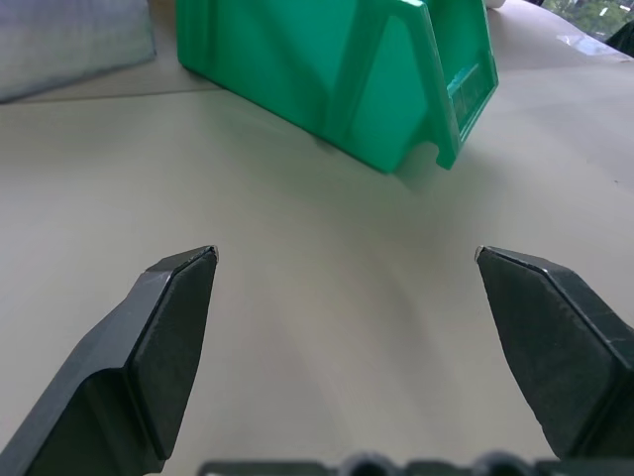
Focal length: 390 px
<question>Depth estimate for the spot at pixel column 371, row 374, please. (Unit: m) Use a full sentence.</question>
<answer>Measured from the camera, the spot at pixel column 371, row 374 is 0.131 m away.</answer>
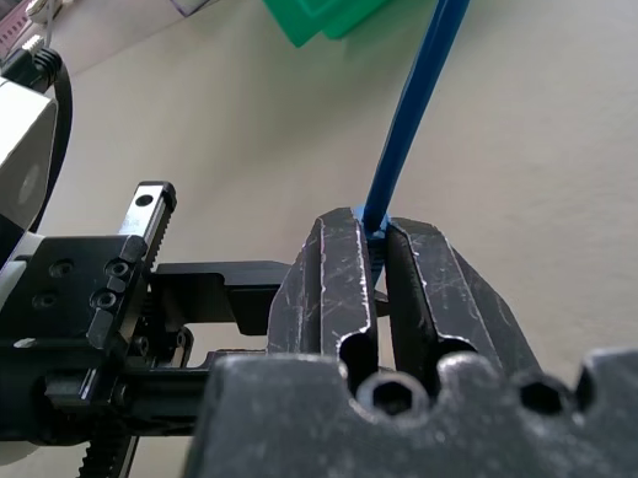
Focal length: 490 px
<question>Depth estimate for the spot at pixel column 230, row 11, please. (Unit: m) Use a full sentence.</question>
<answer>Measured from the camera, the spot at pixel column 230, row 11 is 0.328 m away.</answer>
